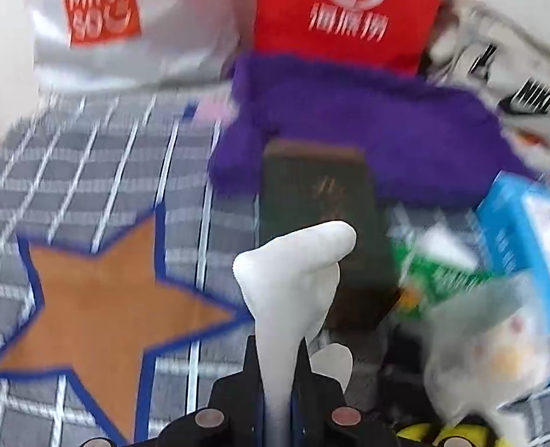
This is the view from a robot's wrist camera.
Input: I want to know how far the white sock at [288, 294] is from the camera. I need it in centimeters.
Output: About 12.4 centimeters
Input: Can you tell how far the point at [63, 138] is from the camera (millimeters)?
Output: About 334 millimeters
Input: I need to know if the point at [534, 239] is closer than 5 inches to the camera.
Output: No
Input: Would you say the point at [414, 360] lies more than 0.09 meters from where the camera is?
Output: Yes
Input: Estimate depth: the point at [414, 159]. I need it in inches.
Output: About 14.8 inches
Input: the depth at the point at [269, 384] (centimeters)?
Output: About 9.8 centimeters
